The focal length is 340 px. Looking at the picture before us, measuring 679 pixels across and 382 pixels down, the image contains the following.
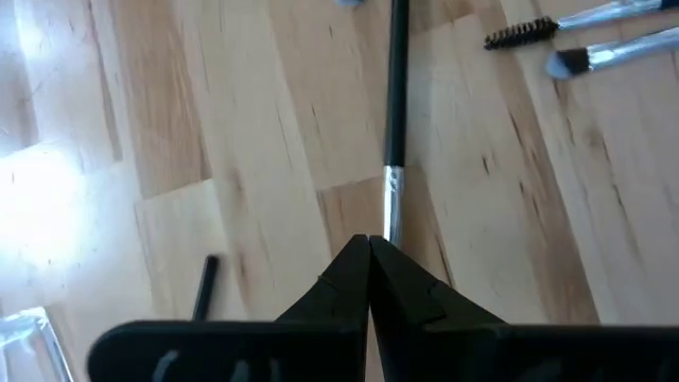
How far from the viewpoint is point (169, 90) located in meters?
0.16

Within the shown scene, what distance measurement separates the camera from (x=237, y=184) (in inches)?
5.85

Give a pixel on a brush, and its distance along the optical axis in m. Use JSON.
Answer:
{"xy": [395, 127], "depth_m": 0.131}

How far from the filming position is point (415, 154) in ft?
0.44

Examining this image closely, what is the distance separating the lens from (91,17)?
16.8cm

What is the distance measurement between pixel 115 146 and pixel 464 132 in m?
0.16

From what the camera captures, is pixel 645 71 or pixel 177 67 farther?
pixel 177 67

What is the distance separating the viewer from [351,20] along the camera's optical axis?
140 mm

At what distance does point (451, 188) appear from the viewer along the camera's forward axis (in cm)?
13.0

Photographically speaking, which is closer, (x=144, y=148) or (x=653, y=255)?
(x=653, y=255)

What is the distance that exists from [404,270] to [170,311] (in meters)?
0.12

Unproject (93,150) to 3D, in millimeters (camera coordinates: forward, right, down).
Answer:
(166, -121, -22)

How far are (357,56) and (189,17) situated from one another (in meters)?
0.08

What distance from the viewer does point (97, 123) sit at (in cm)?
16.6

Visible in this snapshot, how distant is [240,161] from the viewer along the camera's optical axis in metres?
0.15

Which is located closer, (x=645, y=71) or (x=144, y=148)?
(x=645, y=71)

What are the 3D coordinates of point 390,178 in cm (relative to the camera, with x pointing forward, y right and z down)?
(13.1, 1.9, -0.6)

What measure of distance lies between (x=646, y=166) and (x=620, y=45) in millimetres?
42
